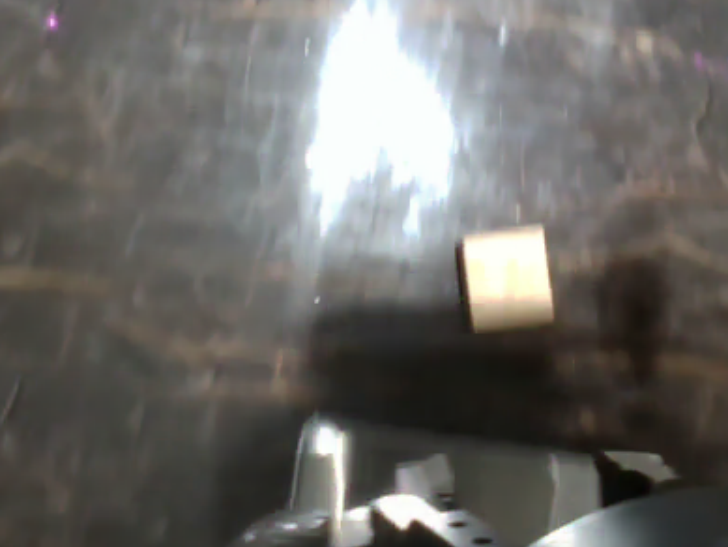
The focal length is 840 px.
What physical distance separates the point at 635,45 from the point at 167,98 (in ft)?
0.608

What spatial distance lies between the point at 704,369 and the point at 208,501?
0.207 meters

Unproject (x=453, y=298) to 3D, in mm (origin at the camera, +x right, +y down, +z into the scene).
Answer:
(36, 10, 340)

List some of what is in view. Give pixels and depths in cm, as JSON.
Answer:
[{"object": "block", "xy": [508, 280], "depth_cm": 31.3}]

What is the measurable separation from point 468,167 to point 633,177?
66 mm

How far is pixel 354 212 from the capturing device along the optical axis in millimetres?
338

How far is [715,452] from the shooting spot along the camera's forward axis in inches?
13.47

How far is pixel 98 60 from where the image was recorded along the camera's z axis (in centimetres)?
33.5

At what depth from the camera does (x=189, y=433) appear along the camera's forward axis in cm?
34.2

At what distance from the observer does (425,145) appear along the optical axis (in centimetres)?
33.7

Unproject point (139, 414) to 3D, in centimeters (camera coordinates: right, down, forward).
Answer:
(-9.0, 5.7, 34.2)

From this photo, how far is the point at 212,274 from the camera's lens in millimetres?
339

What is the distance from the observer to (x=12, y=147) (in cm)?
33.7

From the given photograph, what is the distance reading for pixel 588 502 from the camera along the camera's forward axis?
0.337 m

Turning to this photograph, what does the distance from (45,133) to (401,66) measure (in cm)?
14.2
